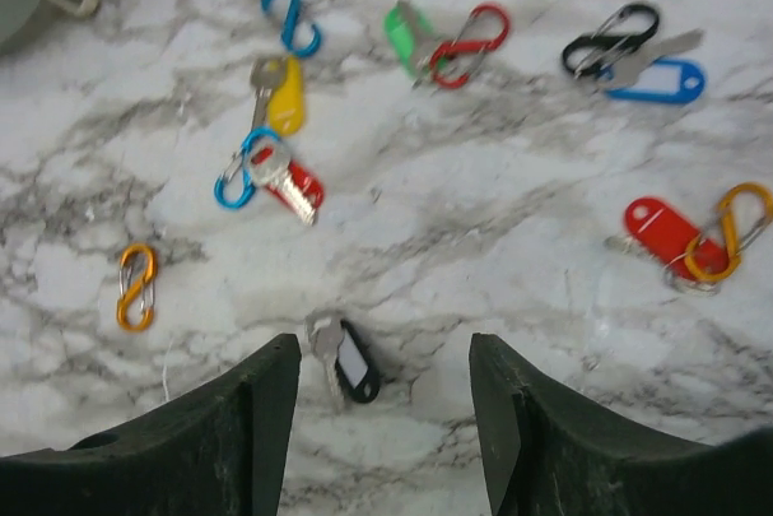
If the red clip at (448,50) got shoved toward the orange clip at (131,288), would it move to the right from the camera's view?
no
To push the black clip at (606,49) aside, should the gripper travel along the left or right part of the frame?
right
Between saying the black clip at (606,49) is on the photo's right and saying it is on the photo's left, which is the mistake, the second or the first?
the second
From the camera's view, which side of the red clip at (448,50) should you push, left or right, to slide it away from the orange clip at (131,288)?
left
